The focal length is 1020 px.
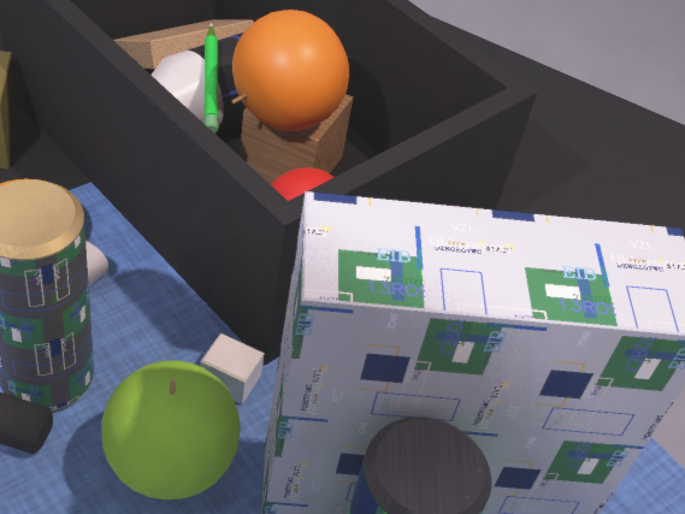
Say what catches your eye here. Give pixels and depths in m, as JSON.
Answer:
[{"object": "can", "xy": [36, 290], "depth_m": 0.482}, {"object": "pen", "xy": [211, 80], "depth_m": 0.661}, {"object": "box", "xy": [477, 358], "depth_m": 0.411}]

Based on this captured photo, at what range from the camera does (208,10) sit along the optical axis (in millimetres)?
805

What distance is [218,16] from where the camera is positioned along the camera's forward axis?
2.682 feet

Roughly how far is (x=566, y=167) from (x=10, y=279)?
0.442 metres

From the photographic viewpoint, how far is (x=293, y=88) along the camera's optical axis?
24.00 inches

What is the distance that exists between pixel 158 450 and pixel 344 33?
13.71 inches

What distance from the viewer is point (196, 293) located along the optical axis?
633 mm

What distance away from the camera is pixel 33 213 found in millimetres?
479

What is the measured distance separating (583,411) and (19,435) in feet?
0.945

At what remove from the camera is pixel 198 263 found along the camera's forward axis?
2.012ft

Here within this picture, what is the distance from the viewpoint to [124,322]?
611mm

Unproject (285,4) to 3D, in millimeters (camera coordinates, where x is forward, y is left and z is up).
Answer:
(752, 42, 187)

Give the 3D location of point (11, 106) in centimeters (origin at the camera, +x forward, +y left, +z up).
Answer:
(68.6, 22.6, 10.3)

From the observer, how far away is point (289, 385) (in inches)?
16.76
